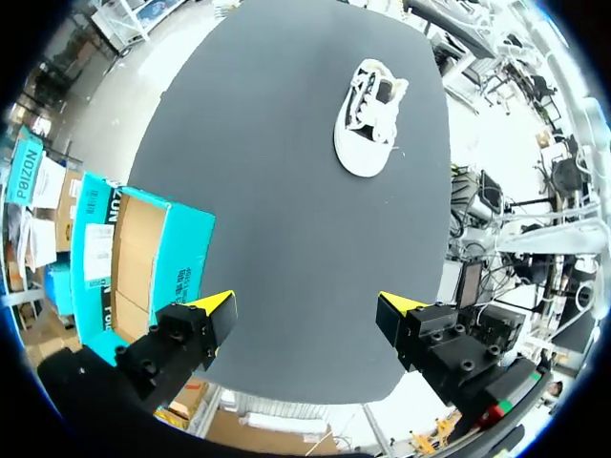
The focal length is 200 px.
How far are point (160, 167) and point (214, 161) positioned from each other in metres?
0.126

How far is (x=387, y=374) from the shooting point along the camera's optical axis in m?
0.325

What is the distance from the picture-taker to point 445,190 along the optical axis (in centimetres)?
35.3

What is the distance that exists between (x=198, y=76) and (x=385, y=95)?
0.412 metres

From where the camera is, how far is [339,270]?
32.8 cm

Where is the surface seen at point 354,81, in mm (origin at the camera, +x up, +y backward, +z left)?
(269, -303, -89)

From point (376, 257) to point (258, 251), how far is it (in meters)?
0.201

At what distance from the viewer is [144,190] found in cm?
30.7

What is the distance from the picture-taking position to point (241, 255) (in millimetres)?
317

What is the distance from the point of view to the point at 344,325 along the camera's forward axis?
1.063 feet

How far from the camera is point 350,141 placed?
0.301 m

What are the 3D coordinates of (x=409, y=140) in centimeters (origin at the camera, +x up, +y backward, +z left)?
(17.1, -35.0, -20.8)

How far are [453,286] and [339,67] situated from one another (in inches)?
43.81

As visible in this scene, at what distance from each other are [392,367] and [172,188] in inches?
22.81

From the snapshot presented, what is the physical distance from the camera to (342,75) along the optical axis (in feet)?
1.139

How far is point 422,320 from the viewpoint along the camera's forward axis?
0.209ft

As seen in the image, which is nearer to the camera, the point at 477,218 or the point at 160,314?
the point at 160,314

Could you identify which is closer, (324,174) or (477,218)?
(324,174)

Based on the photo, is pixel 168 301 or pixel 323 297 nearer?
pixel 168 301

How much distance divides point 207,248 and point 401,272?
0.347 m

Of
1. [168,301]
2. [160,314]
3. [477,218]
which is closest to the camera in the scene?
[160,314]

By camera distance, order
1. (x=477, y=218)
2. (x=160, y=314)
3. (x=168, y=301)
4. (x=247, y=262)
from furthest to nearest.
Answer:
(x=477, y=218), (x=247, y=262), (x=168, y=301), (x=160, y=314)

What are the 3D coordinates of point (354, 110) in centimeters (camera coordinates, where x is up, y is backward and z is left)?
(18.9, -29.0, -7.8)
